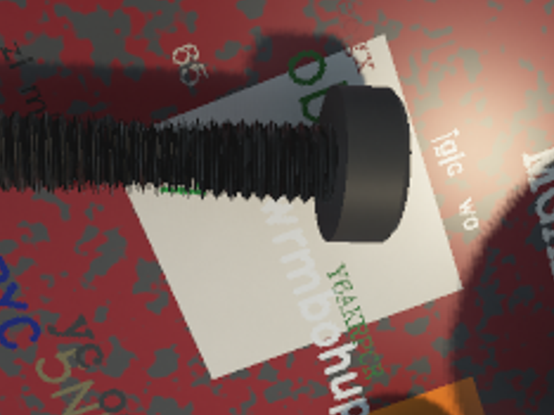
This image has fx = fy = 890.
Now determine: the bolt @ (242, 157) or the spot at (129, 288), which is farther from the camera?

The spot at (129, 288)

Need depth of the spot at (280, 290) from the camera. Measure in cm.

Approx. 25.1 cm

What's the 3D distance the bolt @ (242, 157) to the spot at (152, 212), in cm?

Approx. 4.1 cm

Give me the range from the camera to the spot at (434, 124). Measure in cm.

Approx. 23.8 cm

Depth of the spot at (424, 288) from the viewer, in cm?

Approx. 25.7 cm

I want to know how far the spot at (297, 5) is from the camera. Measure in cm.

Approx. 22.1 cm

How far from the spot at (297, 5) is the spot at (424, 288), in cm?

Approx. 8.9 cm

How far is it from the spot at (434, 124) over to the spot at (280, 290), in cm?

Approx. 6.2 cm

